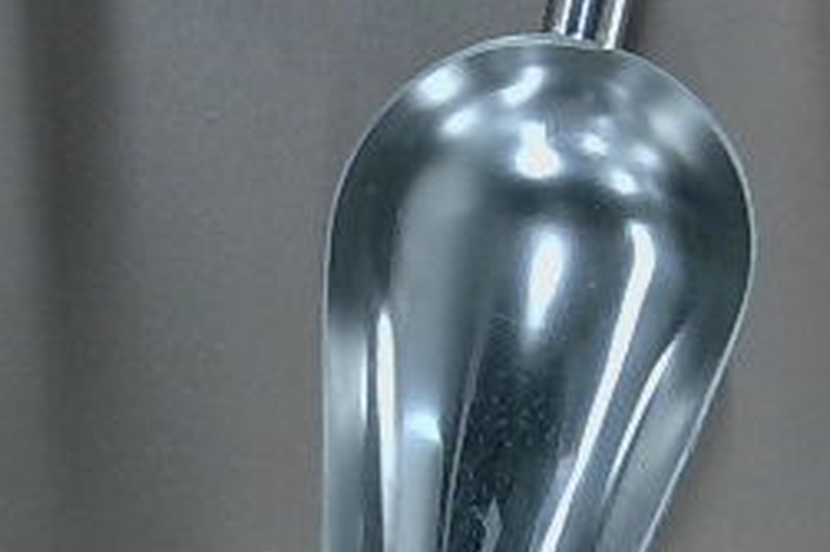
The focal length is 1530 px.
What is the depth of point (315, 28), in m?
0.390
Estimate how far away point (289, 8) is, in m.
0.391
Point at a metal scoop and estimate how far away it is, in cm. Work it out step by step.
Location: (543, 223)
Edges: (355, 157), (732, 157)
Apparent size = 732 - 355 = 377 px
Physical size ~ 8.4 cm
Distance from the camera = focal length * physical size / apparent size = 1530 * 8.4 / 377 = 34.1 cm
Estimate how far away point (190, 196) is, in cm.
38.8
